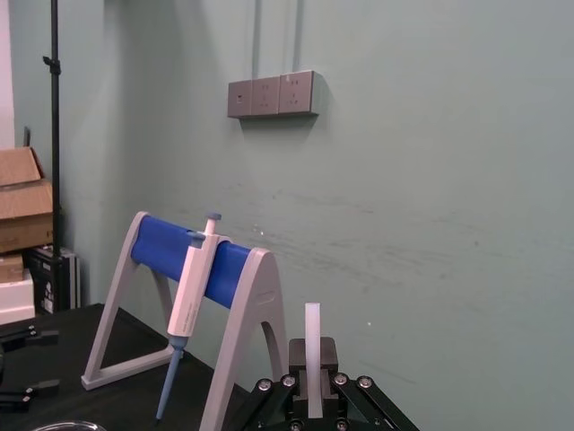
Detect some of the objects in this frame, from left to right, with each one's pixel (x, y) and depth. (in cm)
cardboard box: [12, 265], 151.7 cm
white box: [16, 298], 150.2 cm
cardboard box: [25, 197], 157.1 cm
black box: [56, 284], 120.0 cm
blue pipette stand: [244, 281], 37.3 cm
grey wall socket: [300, 92], 75.9 cm

